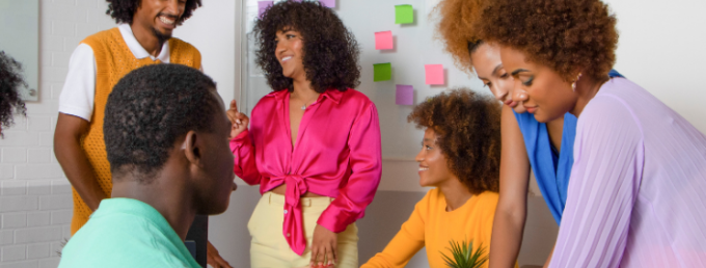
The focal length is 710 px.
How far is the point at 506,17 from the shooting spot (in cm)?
136

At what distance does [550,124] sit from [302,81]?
1198 mm

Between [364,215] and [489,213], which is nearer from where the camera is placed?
[489,213]

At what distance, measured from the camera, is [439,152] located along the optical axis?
245 centimetres

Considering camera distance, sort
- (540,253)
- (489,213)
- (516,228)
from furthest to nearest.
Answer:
(540,253)
(489,213)
(516,228)

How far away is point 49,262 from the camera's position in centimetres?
416

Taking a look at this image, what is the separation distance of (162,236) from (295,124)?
6.26 ft

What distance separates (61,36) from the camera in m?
4.15

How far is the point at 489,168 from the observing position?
7.86 feet

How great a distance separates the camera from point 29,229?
13.3 feet

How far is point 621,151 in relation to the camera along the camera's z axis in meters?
1.12

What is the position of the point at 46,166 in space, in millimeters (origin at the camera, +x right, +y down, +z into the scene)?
(-1779, 190, 4126)

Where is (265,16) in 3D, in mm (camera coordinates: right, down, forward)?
(-363, -487, 2975)

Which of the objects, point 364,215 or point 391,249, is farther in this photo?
point 364,215

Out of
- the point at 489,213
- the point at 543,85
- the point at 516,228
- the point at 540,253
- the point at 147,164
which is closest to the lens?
the point at 147,164

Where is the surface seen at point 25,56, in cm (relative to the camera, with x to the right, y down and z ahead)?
(-180, -43, 394)

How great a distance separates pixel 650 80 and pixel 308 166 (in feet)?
4.49

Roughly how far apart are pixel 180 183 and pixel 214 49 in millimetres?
3121

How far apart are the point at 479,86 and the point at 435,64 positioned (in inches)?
10.2

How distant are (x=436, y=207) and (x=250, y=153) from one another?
0.80 meters

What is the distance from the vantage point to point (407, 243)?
2496 millimetres

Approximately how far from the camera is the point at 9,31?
3884mm

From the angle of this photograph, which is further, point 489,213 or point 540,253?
point 540,253
